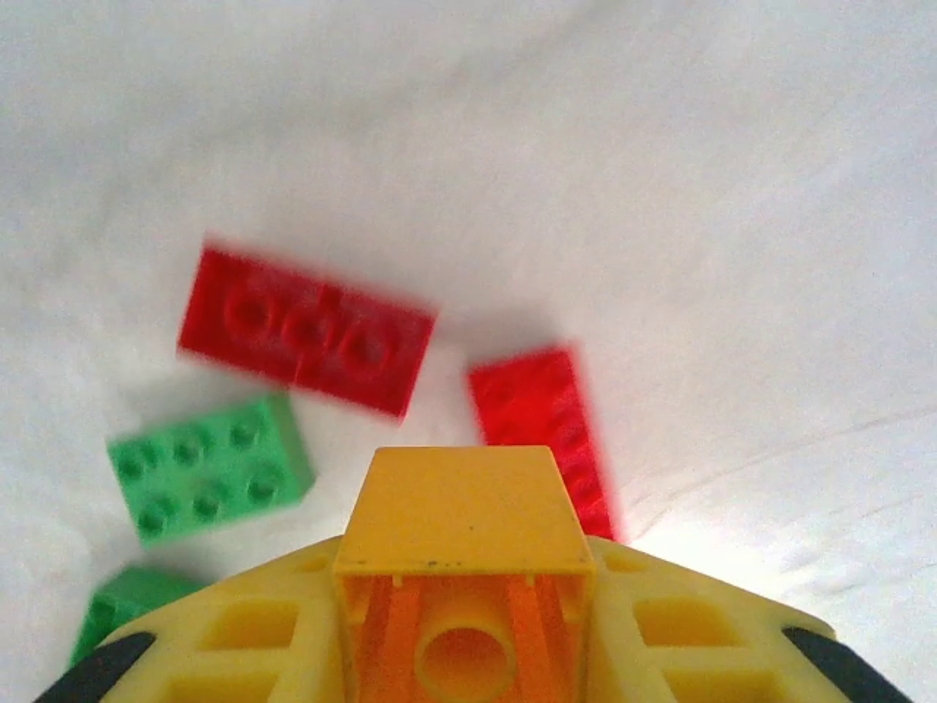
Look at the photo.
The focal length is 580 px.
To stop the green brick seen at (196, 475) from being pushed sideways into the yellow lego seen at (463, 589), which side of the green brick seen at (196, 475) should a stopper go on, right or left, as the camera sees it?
Right
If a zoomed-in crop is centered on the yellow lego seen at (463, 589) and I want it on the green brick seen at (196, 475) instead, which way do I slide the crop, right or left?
Left
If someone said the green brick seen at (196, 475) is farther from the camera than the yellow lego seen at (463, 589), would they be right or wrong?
Right
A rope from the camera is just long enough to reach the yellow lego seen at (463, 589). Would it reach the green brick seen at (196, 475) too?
No
